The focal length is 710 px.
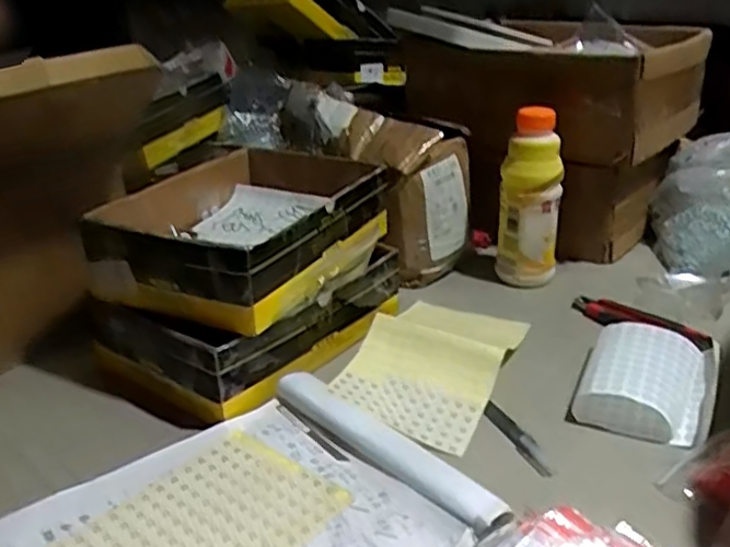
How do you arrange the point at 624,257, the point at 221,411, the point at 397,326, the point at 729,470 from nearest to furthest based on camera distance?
the point at 729,470 < the point at 221,411 < the point at 397,326 < the point at 624,257

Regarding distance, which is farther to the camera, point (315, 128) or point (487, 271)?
point (487, 271)

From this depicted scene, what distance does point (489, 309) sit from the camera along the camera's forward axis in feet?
2.517

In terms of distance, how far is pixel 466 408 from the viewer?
1.911 ft

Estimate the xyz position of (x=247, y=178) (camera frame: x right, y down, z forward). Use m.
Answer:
(-0.126, -0.102, 0.763)

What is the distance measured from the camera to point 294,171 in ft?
2.520

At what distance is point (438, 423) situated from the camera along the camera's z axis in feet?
1.872

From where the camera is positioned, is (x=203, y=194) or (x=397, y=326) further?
(x=203, y=194)

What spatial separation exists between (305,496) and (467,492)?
0.370ft

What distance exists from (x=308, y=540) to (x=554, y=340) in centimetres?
35.3

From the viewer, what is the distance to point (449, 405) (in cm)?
58.6

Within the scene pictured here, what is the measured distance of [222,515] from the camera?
481 mm

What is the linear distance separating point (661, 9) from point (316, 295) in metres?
0.647

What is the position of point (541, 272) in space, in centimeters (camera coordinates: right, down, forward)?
(19.6, -0.1, 78.6)

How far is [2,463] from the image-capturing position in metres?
0.559

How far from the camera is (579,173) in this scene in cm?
78.5

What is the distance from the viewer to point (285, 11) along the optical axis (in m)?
1.063

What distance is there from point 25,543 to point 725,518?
0.452 meters

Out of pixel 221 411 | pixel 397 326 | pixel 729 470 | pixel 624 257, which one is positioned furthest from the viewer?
pixel 624 257

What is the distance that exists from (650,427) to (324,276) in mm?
293

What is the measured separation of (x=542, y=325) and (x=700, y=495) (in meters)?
0.270

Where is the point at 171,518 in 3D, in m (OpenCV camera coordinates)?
(-0.130, 0.164, 0.478)
